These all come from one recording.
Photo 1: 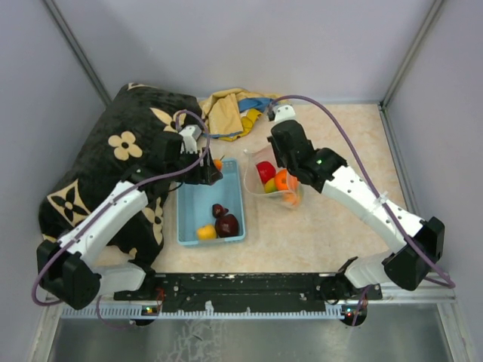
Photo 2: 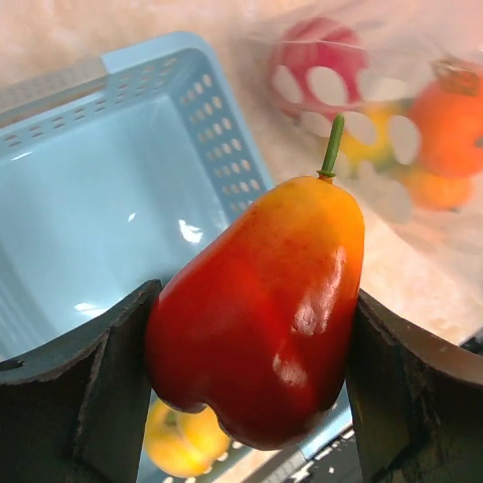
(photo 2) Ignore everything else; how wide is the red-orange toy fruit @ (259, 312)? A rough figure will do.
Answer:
71 mm
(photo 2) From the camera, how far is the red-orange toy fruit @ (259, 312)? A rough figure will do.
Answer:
100 mm
